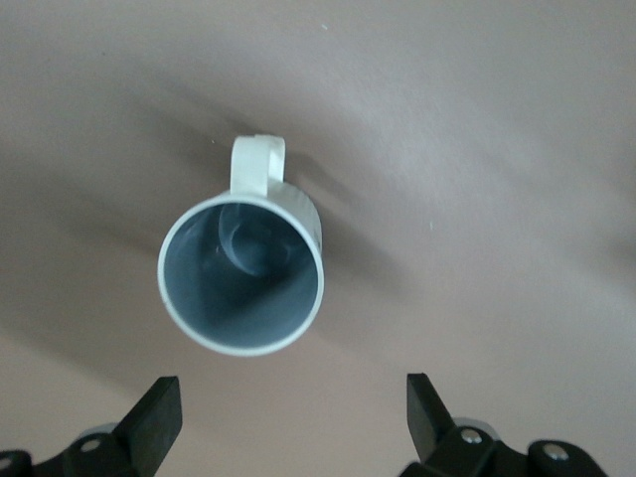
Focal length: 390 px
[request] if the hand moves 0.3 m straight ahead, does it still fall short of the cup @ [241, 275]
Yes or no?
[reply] no
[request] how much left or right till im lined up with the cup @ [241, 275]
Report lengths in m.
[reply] 0.044 to the left
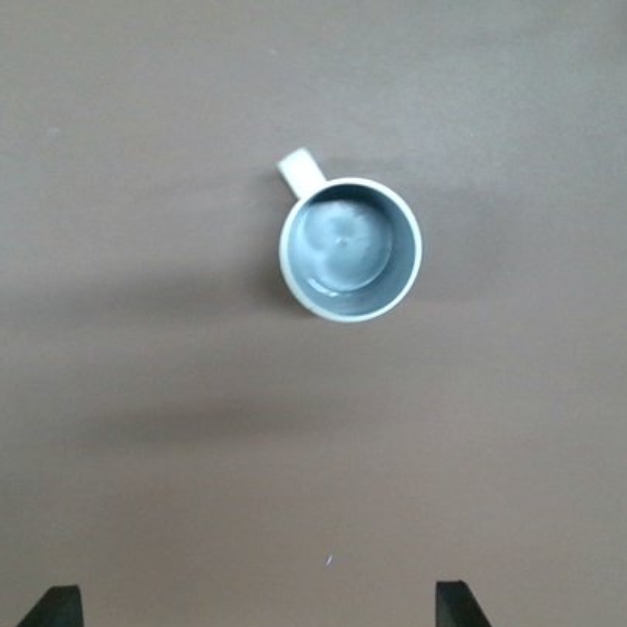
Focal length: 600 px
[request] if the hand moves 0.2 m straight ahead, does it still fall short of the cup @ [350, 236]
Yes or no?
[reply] yes
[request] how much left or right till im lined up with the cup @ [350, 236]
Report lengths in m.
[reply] 0.049 to the right
